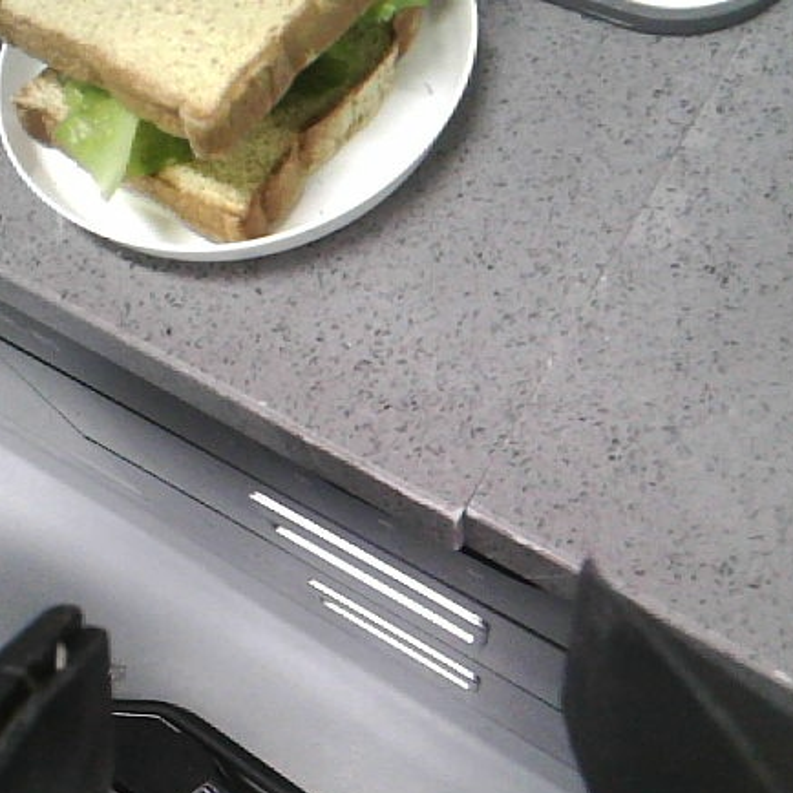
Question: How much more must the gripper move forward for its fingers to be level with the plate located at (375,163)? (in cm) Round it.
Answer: around 24 centimetres

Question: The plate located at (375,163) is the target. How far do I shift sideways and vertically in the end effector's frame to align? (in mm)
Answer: 17 millimetres to the right; 43 millimetres up

